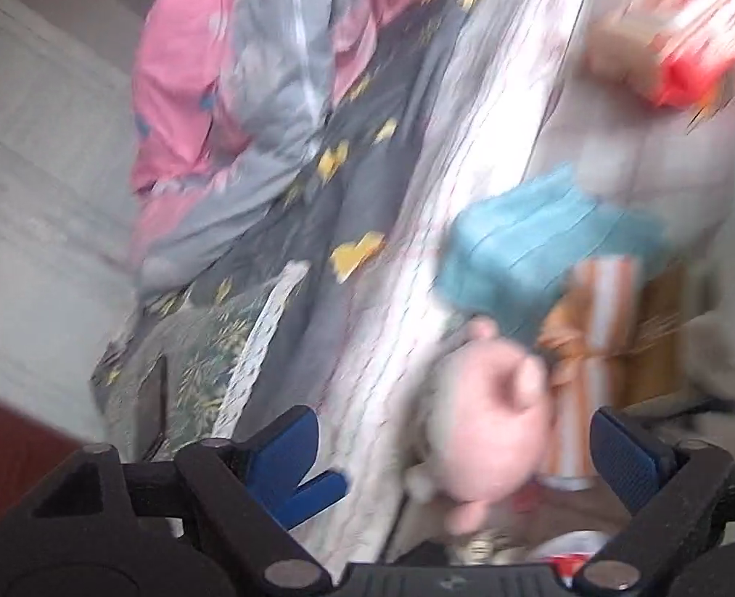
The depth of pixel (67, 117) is 2.40 metres.
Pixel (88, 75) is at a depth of 2.45 metres.
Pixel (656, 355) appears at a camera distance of 0.25 metres.
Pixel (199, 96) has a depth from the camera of 1.12 metres.
